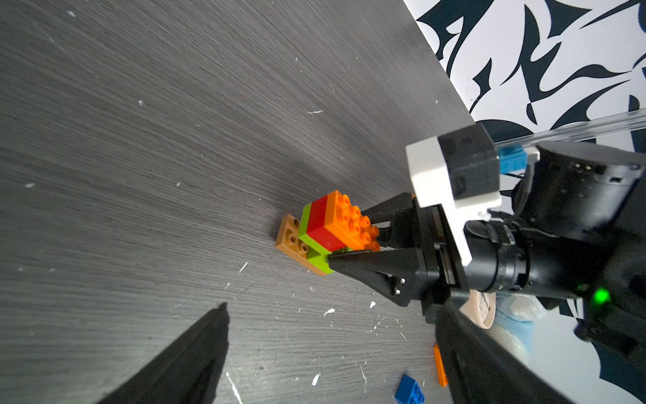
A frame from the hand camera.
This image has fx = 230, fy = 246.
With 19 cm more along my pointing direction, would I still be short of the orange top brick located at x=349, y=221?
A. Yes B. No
B
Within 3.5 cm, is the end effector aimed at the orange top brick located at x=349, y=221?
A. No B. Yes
B
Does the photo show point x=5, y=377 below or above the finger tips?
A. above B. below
B
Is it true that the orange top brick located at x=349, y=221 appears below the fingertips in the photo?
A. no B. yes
A
